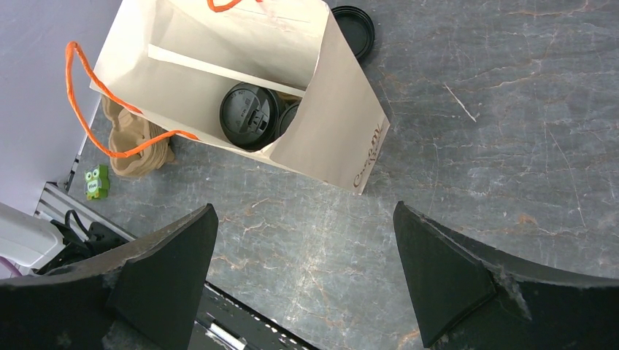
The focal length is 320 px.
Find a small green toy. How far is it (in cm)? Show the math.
Pixel: (95, 181)
Edge pixels: (96, 166), (98, 199)
Apparent size = sqrt((98 - 96)^2 + (199 - 166)^2) = 33 px
Real size: about 7.0 cm
Distance from the camera = focal length * real size / apparent size = 320 * 7.0 / 33 = 67.9 cm
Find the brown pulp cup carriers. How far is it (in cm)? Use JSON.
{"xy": [137, 166], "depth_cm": 54.0}
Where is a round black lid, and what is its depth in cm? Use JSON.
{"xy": [354, 25], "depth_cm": 48.2}
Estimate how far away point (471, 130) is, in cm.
41.0
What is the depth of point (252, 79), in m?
0.377
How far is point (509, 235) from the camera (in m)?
0.377
